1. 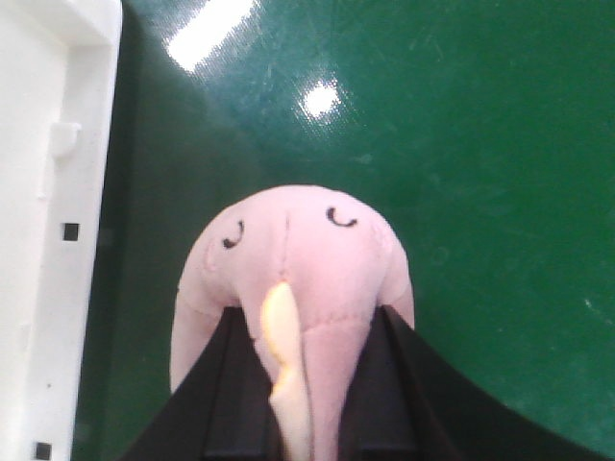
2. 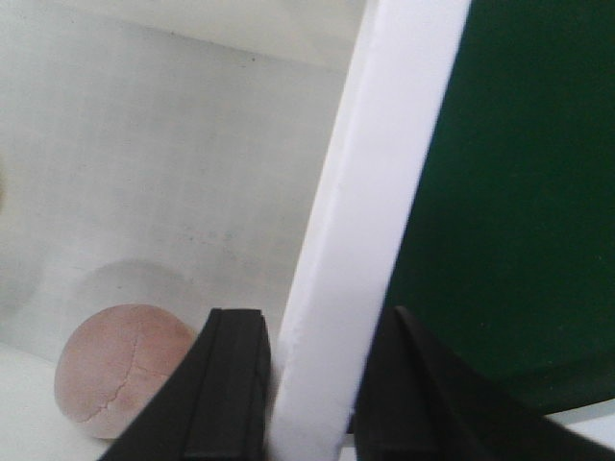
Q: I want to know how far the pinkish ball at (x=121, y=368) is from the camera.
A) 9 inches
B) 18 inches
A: A
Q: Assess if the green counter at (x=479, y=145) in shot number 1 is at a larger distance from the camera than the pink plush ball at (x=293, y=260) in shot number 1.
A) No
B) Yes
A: B
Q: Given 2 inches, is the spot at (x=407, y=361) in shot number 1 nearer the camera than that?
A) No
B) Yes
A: A
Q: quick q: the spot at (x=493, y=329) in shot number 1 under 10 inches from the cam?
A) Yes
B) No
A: A
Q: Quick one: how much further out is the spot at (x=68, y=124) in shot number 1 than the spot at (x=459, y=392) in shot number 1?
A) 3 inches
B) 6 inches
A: A
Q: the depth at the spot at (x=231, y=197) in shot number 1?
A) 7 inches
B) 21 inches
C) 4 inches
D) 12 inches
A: A
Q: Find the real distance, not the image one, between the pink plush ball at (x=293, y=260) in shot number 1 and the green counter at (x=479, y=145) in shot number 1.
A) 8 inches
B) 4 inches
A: B
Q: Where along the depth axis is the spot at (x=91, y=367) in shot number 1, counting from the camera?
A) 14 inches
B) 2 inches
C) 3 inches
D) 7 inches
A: D
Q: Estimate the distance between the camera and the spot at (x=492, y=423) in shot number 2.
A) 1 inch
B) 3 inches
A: B
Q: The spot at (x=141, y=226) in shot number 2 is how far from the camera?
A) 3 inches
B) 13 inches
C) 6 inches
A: B
